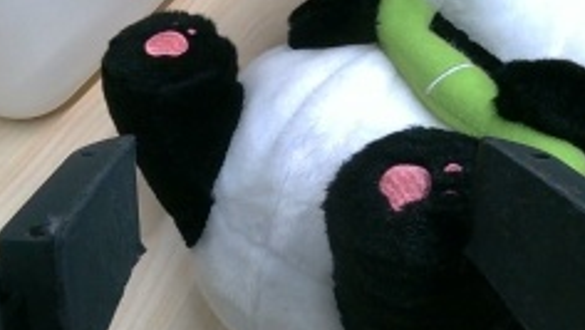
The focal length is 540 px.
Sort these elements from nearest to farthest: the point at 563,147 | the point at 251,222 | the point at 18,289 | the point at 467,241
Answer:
1. the point at 18,289
2. the point at 467,241
3. the point at 563,147
4. the point at 251,222

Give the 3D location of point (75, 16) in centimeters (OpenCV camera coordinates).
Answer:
(-10.8, -7.4, 25.7)

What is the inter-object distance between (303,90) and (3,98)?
171 millimetres

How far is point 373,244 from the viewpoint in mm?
125

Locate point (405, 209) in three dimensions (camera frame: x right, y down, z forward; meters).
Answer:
(0.026, 0.010, 0.127)

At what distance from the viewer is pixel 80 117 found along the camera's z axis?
28.8 cm

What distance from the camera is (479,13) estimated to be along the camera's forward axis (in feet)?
0.573

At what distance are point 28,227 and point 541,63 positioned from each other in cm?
13.4

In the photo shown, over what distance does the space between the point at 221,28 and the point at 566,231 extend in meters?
0.280

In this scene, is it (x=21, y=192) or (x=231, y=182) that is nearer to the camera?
(x=231, y=182)

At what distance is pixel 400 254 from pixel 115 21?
22.8 centimetres

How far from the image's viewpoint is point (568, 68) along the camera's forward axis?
147 mm

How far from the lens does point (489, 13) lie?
0.568 feet

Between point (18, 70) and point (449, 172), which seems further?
point (18, 70)

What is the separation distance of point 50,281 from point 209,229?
0.116m

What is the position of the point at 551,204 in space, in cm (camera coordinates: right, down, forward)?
(3.7, 0.6, 8.1)

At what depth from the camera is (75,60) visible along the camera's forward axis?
0.273m

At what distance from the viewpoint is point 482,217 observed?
3.92 inches

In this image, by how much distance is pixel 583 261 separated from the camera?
0.243ft

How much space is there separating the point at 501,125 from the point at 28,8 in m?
0.198

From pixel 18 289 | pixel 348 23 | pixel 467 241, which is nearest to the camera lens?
pixel 18 289

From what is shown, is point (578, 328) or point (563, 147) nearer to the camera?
point (578, 328)

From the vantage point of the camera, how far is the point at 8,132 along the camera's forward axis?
0.920 feet
